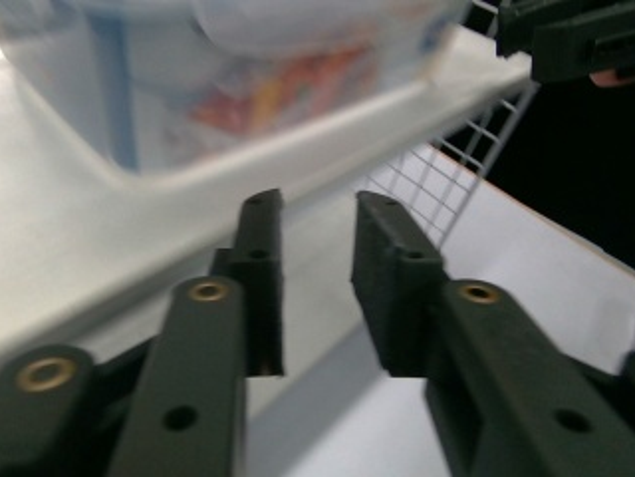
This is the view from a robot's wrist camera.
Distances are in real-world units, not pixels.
The distance separating pixel (98,102) and pixel (20,458) is roughly 10.3 cm.
Measured from the camera, the closer of pixel (20,458) and pixel (32,84) is pixel (20,458).
In camera coordinates, pixel (98,102) has a depth of 11.9 cm.
Measured from the camera, pixel (28,152) is 13.9 cm away.
